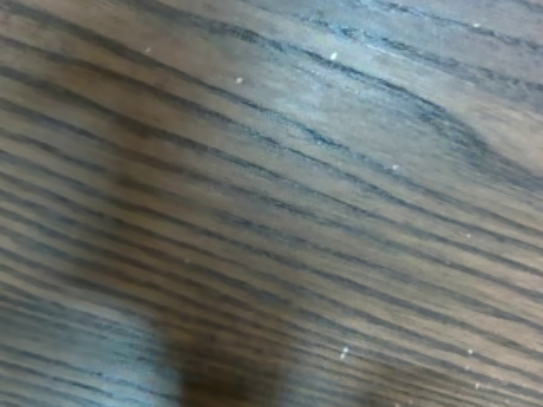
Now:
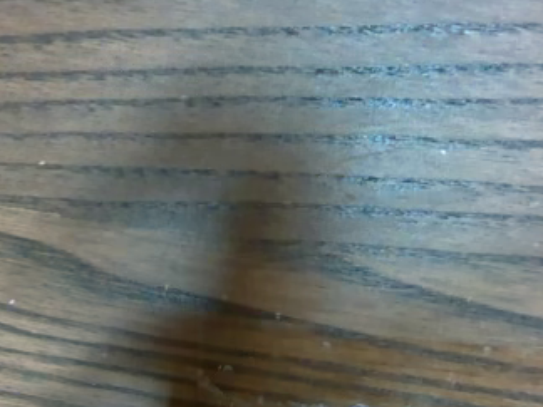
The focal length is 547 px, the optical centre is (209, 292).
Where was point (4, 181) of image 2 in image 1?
[423, 37]
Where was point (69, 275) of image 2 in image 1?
[459, 150]
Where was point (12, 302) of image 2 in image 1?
[393, 167]
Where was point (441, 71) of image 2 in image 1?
out of view
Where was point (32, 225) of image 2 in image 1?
[439, 90]
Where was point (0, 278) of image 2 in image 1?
[389, 140]
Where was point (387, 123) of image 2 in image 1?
out of view
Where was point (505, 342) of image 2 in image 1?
out of view
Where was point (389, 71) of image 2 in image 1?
out of view
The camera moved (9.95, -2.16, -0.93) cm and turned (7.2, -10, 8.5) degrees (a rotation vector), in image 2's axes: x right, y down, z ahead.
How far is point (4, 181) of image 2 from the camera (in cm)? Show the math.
In image 1: (423, 37)
Lens distortion: small
With the camera's turn undone = (423, 37) rotated by (-7.2, 10, -8.5) degrees = (489, 64)
Shift in x = 489 − 4 = 485 px
Pixels from centre = 489 − 209 = 280 px
Depth = (focal length × move right − pixels from centre × move ahead) ÷ shift = (547 × 9.95 − 280 × (-0.93)) ÷ 485 = (5442.65 − (-260.4)) ÷ 485 = 5703.05 ÷ 485 = 11.8 cm
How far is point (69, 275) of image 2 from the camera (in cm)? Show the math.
In image 1: (459, 150)
Lens distortion: small
With the camera's turn undone = (459, 150) rotated by (-7.2, 10, -8.5) degrees = (554, 166)
Shift in x = 554 − 69 = 485 px
Pixels from centre = 554 − 209 = 345 px
Depth = (focal length × move right − pixels from centre × move ahead) ÷ shift = (547 × 9.95 − 345 × (-0.93)) ÷ 485 = (5442.65 − (-320.85)) ÷ 485 = 5763.5 ÷ 485 = 11.9 cm
